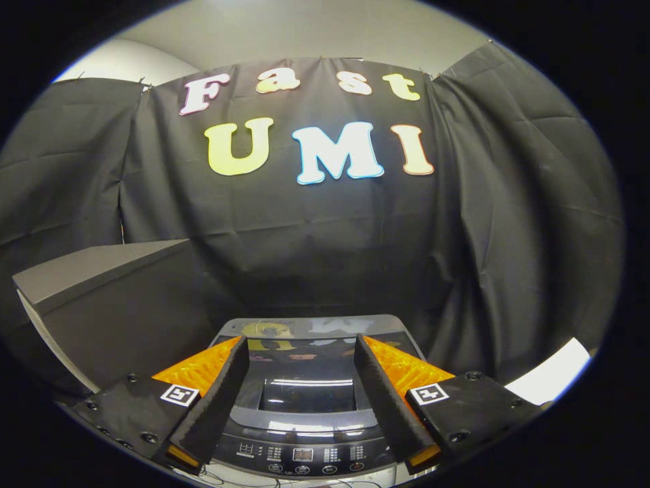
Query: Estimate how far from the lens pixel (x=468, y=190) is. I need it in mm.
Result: That's 745 mm.
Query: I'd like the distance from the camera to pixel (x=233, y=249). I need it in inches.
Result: About 35.0 in.
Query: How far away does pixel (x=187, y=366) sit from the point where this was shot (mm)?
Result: It's roughly 85 mm from the lens.
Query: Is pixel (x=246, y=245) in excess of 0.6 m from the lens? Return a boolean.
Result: true
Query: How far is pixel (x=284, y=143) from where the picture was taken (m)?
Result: Approximately 0.855 m.
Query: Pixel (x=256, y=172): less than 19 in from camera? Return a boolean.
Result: false
